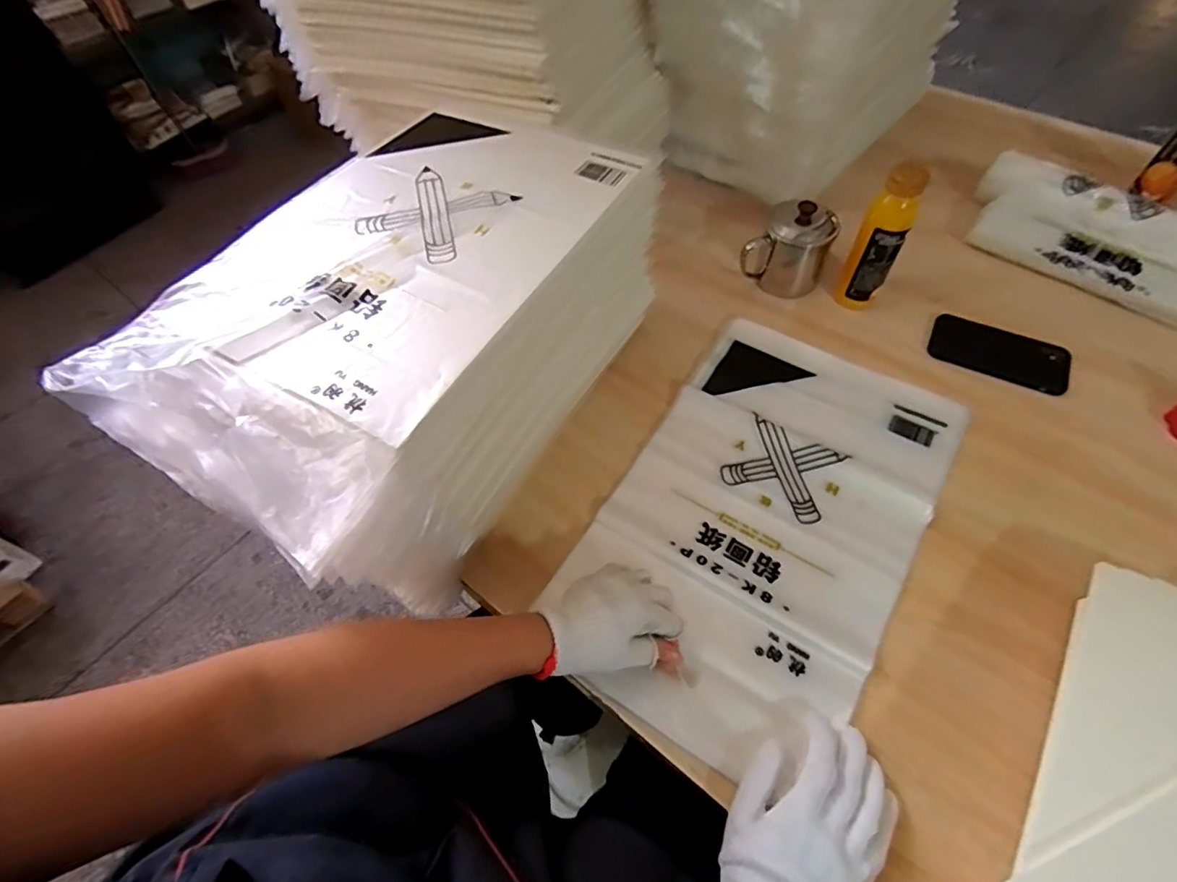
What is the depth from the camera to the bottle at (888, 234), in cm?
66.6
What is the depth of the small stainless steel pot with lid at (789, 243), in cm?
72.6
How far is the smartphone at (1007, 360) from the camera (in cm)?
67.4
